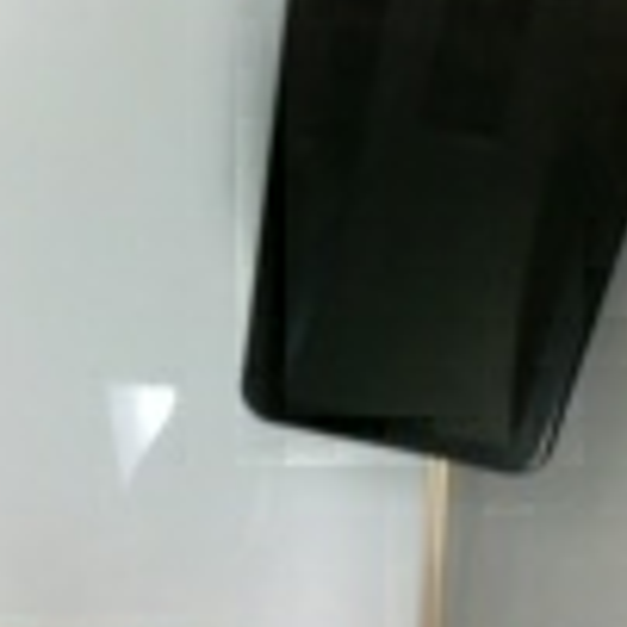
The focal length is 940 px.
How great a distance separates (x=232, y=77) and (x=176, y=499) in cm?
9.1

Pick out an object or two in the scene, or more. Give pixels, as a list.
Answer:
- eraser [450, 183]

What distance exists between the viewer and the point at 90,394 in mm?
195

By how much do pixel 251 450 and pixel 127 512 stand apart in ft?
0.111

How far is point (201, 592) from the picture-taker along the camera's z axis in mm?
213

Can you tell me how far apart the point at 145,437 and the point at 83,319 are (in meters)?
0.029

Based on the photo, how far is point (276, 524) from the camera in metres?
0.201

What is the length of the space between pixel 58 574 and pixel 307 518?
0.202 feet

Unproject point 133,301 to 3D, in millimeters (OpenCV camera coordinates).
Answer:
(-35, -2, 183)

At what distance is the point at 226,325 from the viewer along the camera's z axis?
18.2 centimetres

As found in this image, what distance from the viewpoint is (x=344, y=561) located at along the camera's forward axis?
0.202 meters

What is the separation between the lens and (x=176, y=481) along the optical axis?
201 millimetres

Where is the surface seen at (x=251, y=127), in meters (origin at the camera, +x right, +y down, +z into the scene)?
(-0.011, -0.033, 0.167)

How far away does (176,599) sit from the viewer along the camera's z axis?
215 mm

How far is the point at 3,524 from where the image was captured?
0.699 feet
